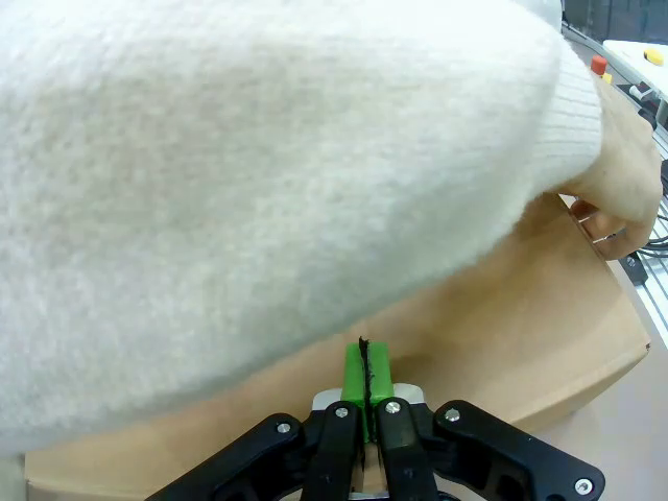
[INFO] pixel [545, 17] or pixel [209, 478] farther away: pixel [545, 17]
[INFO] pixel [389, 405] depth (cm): 10.5
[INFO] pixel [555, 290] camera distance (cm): 16.6
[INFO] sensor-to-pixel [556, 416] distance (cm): 16.5
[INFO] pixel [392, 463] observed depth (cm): 7.6
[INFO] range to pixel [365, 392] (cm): 11.4
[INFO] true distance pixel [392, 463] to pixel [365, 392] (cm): 3.8
